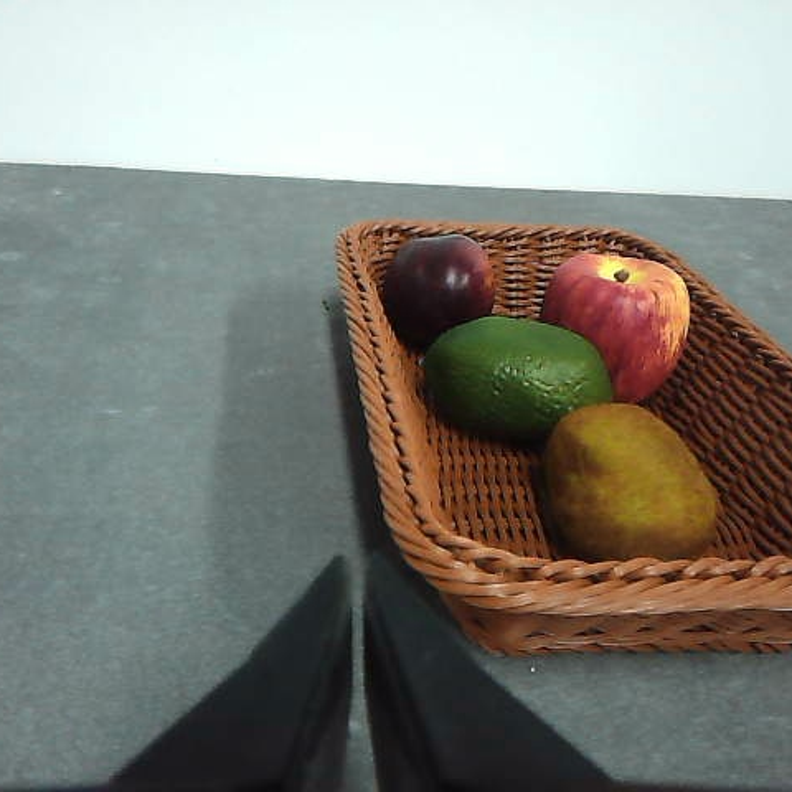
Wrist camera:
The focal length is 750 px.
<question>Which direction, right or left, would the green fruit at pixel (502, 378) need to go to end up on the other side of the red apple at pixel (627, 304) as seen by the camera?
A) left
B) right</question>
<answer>B</answer>
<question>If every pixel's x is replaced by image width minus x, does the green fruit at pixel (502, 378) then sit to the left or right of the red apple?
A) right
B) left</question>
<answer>A</answer>
